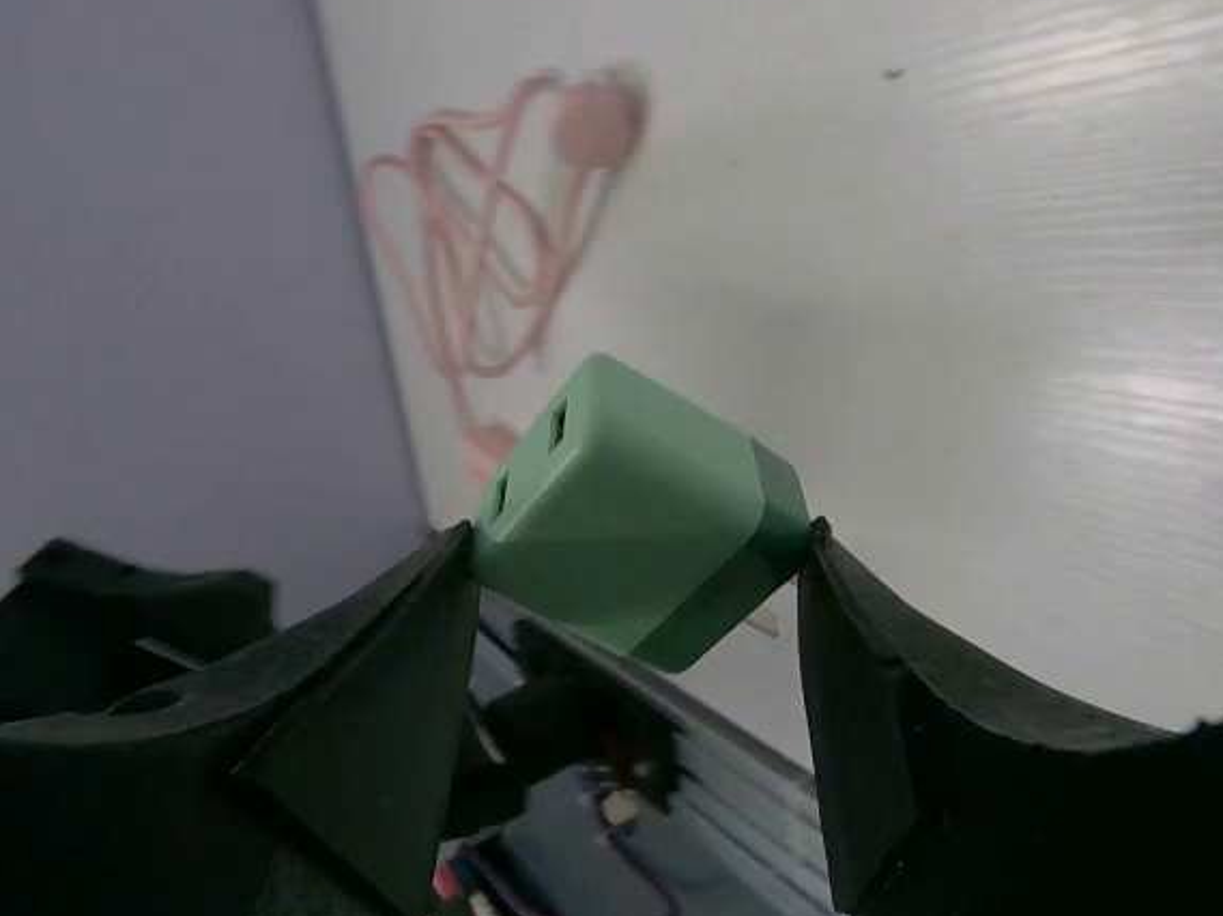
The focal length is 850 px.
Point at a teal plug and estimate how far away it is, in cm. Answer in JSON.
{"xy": [639, 523], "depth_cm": 13.6}
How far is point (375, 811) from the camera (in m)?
0.09
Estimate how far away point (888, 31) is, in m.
0.25
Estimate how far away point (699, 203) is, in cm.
34.4
